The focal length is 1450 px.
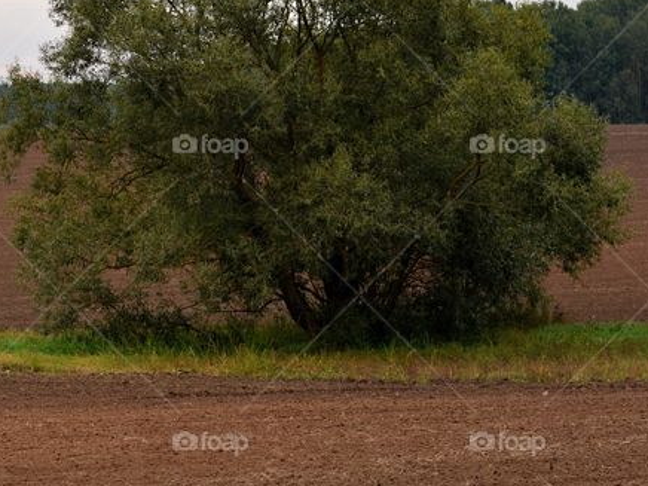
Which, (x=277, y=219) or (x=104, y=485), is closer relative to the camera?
(x=104, y=485)

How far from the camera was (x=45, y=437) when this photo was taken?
1727cm

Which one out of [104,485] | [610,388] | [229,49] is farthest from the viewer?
[229,49]

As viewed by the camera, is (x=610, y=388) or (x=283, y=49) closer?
(x=610, y=388)

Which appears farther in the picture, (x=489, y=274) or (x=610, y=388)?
(x=489, y=274)

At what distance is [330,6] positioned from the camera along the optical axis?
31.1 m

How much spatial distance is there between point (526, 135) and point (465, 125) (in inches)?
62.5

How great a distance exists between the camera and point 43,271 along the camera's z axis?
31.7 m

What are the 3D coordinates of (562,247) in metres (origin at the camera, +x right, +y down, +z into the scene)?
(5.31, 0.08, 33.23)

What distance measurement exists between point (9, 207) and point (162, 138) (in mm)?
5472

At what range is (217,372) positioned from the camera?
26.0 meters

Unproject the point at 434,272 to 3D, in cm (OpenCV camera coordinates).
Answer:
(242, 64, 3244)

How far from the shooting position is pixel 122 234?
31.5 metres

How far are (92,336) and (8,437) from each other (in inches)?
579

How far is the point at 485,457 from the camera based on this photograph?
52.9ft

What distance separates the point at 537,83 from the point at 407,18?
4423 millimetres

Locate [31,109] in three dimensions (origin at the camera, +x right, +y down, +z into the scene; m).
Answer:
(-6.56, -3.00, 32.18)

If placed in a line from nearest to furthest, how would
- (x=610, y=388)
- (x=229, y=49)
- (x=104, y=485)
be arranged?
(x=104, y=485) → (x=610, y=388) → (x=229, y=49)

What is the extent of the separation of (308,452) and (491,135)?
15.0 m

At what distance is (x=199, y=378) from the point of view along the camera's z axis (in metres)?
24.7

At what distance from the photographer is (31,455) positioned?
16.0 metres

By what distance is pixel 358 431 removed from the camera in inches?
706

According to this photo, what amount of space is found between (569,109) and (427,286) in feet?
16.6
